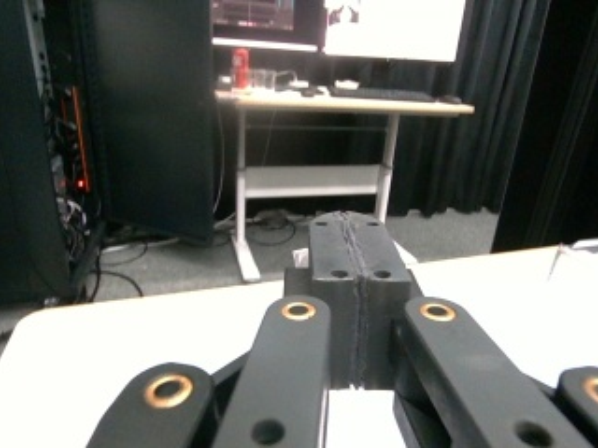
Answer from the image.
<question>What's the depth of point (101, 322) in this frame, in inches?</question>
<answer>~15.6 in</answer>
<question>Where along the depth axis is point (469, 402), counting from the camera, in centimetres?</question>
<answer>~5.2 cm</answer>
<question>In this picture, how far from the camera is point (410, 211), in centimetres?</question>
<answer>~239.1 cm</answer>
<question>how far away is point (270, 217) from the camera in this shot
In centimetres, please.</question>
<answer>~216.8 cm</answer>
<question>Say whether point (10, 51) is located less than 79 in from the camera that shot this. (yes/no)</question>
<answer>yes</answer>
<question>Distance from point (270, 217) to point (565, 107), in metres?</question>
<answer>~1.382 m</answer>
